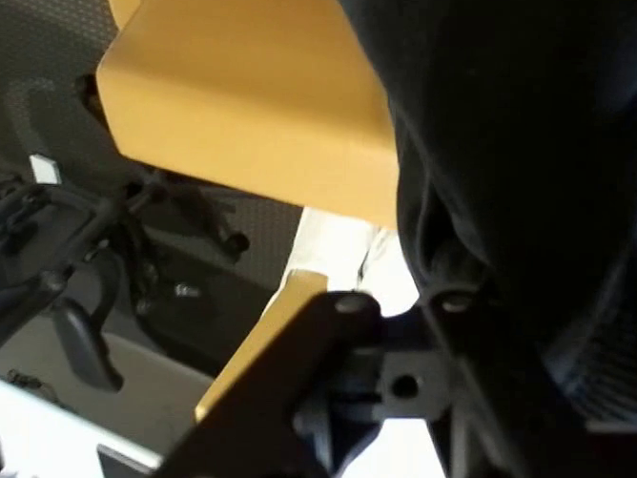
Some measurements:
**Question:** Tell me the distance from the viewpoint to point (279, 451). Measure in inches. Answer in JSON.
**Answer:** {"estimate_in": 3.7}

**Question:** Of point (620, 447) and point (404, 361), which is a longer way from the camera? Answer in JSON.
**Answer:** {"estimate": "point (404, 361)"}

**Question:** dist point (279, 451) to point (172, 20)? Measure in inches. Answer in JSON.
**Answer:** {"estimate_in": 32.1}

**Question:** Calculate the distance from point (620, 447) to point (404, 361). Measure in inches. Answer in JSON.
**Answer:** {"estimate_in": 1.6}

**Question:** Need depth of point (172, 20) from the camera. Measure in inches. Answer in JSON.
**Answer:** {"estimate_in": 33.2}

